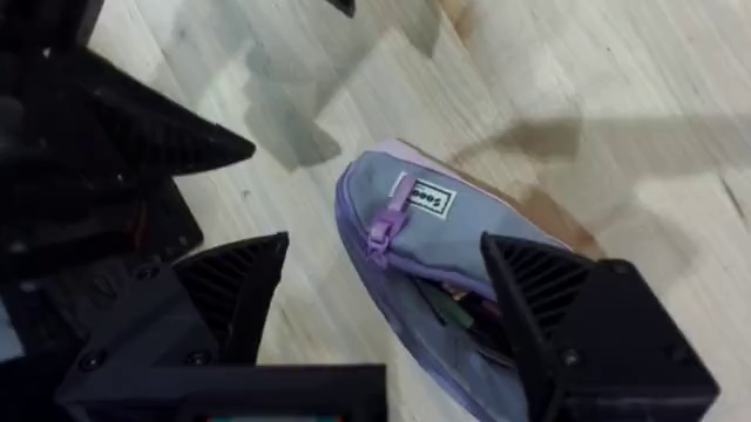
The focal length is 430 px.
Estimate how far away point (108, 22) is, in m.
0.406
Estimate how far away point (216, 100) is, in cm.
37.9
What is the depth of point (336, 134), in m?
0.345
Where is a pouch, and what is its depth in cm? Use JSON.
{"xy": [434, 245], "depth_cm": 25.1}
